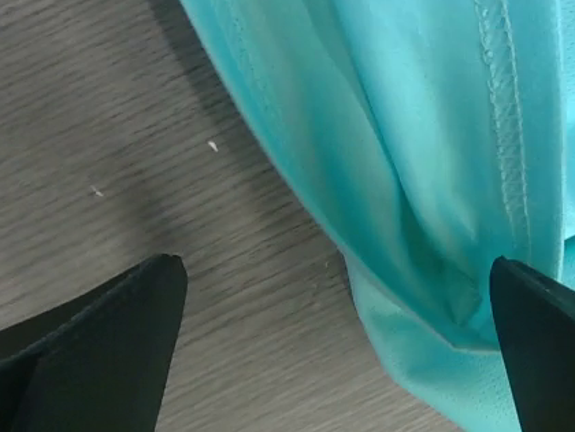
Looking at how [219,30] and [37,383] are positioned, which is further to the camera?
[219,30]

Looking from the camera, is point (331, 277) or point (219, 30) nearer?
point (219, 30)

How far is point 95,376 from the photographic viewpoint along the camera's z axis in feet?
0.333

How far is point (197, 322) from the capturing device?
170mm

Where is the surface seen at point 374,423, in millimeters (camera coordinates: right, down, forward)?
(31, 72, 187)

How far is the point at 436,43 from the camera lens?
0.430 feet

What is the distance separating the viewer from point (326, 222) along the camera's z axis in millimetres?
149

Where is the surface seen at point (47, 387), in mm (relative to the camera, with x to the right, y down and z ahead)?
(-36, 26, 86)

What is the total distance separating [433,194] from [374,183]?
0.016 meters

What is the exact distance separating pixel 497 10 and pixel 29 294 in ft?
0.491

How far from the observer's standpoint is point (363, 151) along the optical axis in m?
0.141

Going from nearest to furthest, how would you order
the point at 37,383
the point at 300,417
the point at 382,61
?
the point at 37,383 → the point at 382,61 → the point at 300,417

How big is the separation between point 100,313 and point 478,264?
0.326ft

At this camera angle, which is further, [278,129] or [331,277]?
[331,277]

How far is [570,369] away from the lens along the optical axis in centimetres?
9.4

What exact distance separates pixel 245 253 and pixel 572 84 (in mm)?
104

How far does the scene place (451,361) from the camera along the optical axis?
0.526 feet

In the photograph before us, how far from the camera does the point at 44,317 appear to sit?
10.4 cm

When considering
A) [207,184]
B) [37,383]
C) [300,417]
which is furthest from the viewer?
[300,417]

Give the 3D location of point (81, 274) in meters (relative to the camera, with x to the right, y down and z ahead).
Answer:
(-0.059, 0.017, 0.162)

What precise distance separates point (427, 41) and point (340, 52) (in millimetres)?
22

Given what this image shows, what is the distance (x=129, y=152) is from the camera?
0.499 ft
